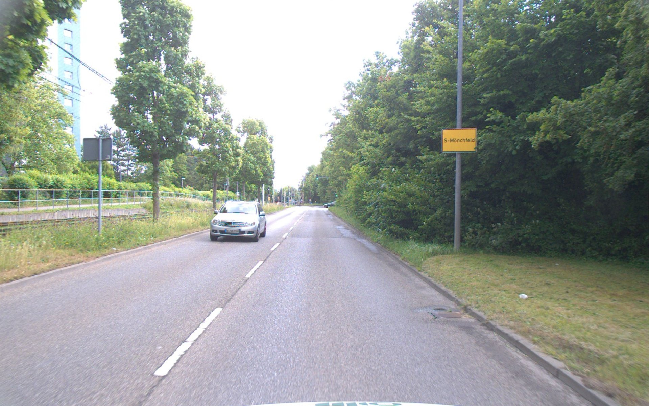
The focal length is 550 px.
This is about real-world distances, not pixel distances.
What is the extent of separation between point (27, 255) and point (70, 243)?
7.27ft

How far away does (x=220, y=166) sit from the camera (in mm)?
34048

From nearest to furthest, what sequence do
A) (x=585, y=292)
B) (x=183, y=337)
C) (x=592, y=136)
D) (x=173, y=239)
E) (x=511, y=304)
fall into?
(x=183, y=337), (x=511, y=304), (x=585, y=292), (x=592, y=136), (x=173, y=239)

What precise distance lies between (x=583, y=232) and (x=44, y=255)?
13.0 m

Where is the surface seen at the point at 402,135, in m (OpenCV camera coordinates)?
(2.63, -2.24, 19.85)

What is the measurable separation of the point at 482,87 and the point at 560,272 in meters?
7.40

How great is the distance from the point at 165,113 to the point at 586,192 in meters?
14.9

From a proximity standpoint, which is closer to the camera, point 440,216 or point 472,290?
point 472,290

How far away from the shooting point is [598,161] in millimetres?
12655

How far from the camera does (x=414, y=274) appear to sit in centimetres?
1167

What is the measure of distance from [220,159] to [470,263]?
25054mm

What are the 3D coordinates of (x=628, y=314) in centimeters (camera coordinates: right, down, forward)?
(368, 135, 674)

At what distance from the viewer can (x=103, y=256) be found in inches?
510

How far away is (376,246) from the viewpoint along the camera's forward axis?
19091 mm

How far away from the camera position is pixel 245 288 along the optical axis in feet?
31.0

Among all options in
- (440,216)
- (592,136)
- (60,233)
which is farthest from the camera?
(440,216)

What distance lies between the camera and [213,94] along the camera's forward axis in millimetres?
34585

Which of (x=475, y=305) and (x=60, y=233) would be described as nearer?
(x=475, y=305)

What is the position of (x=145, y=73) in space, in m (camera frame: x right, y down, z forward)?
(-6.90, -4.48, 20.44)

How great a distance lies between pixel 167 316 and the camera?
7.19 meters

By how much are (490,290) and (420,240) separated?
305 inches

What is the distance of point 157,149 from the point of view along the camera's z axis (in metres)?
21.2

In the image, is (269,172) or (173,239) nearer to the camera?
(173,239)
